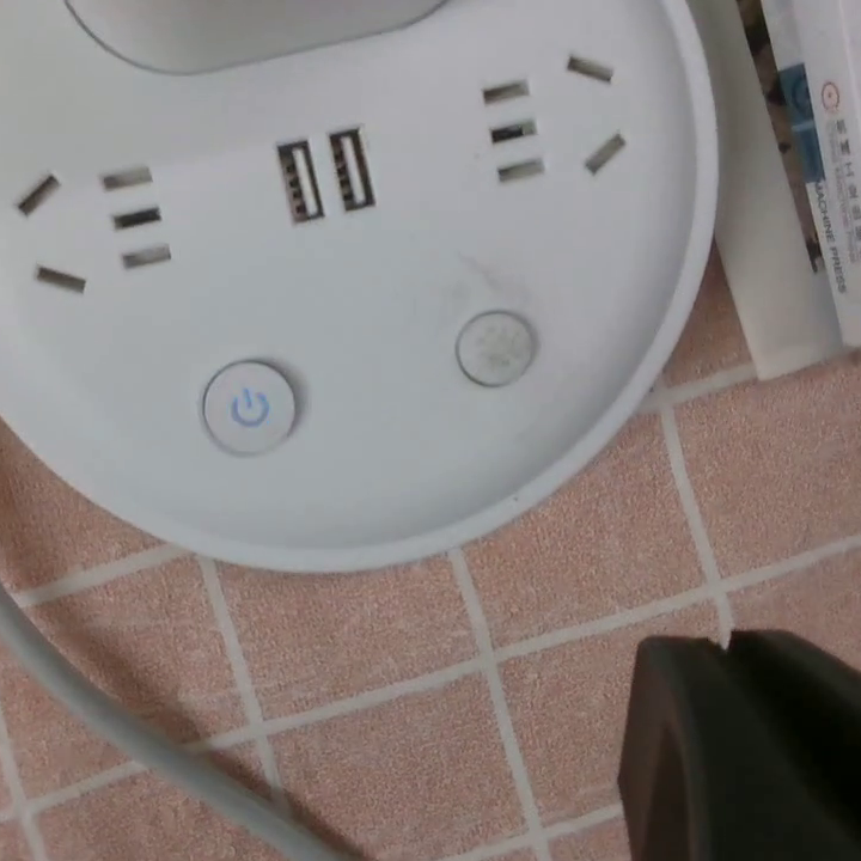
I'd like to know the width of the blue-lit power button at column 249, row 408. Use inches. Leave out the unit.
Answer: 0.6
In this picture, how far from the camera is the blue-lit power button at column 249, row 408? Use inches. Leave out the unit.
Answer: 7.0
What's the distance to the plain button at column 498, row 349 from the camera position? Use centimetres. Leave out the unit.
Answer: 18.1
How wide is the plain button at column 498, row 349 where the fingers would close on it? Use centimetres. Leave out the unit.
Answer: 1.4
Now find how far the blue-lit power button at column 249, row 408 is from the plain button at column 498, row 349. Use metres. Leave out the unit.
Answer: 0.043
